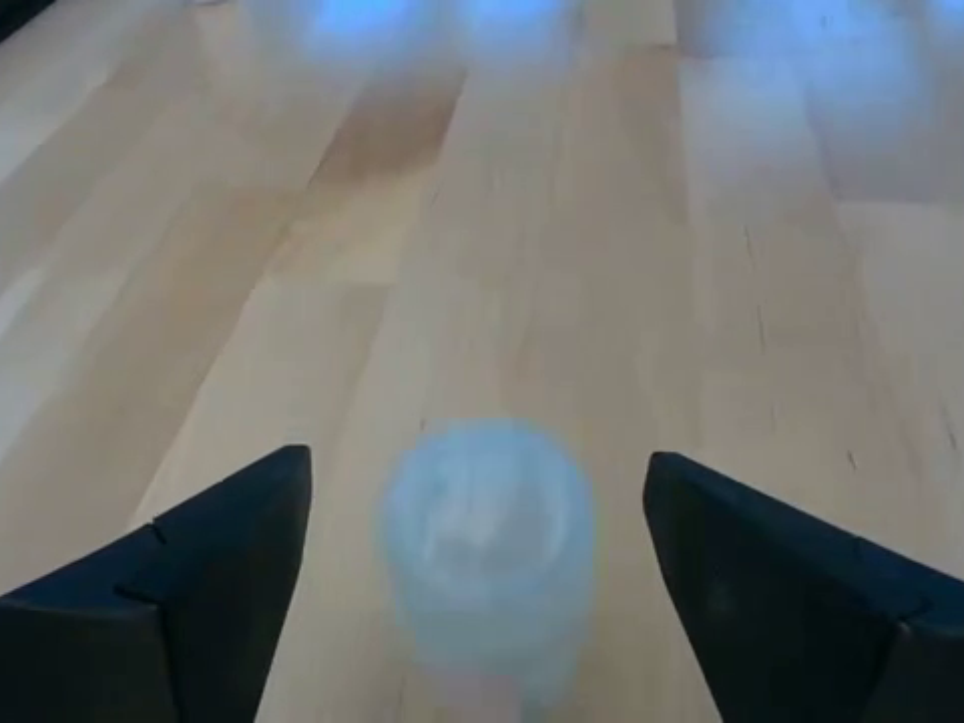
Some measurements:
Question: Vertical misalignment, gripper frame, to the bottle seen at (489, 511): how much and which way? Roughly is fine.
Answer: down 3 cm

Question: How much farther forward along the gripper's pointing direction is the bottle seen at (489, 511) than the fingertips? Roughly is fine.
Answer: about 4 cm

